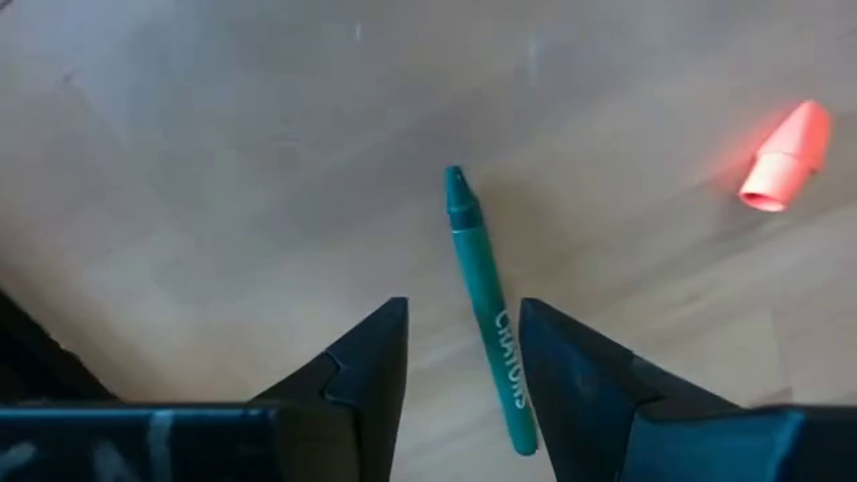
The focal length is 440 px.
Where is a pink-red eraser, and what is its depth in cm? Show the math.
Location: (785, 141)
Endpoints: (766, 140), (810, 177)
Size in the image = √((810 - 766)² + (177 - 140)²) = 57 px
Actual size ≈ 1.2 cm
Distance from the camera = focal length · actual size / size in the image = 440 · 1.2 / 57 = 9.3 cm
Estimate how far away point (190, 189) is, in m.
0.10
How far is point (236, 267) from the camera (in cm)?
10.4
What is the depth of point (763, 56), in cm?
9.1
